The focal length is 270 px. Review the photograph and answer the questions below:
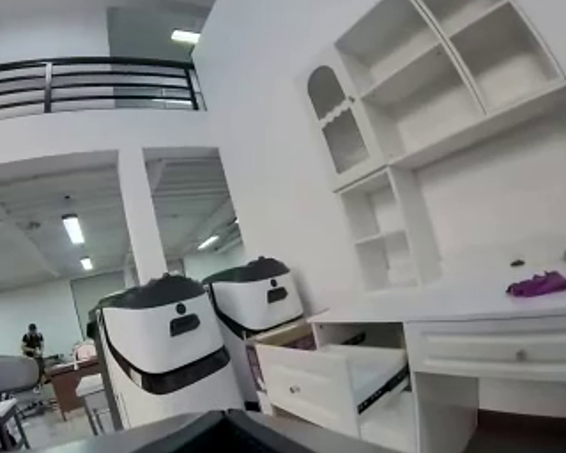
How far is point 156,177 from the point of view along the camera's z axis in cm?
280.5

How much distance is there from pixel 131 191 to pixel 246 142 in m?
1.027

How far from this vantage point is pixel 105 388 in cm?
109.2

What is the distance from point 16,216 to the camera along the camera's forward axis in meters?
2.441

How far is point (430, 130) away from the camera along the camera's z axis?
113.3 centimetres

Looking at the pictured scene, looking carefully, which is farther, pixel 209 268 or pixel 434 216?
pixel 209 268

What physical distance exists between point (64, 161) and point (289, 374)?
7.616ft

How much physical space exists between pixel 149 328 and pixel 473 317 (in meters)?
1.105

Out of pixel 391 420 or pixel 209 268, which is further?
pixel 209 268

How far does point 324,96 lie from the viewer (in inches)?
49.51

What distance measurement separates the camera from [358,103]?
111.4 centimetres

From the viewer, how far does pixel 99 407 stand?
1.306m

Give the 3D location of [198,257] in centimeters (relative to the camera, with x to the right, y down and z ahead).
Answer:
(-163.0, 57.6, 501.0)

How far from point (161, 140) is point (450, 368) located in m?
2.547

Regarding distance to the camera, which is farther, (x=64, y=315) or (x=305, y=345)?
(x=64, y=315)

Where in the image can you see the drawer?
(333, 381)

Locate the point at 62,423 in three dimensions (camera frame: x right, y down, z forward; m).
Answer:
(-2.626, 2.299, 1.976)

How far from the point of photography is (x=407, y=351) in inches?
26.04
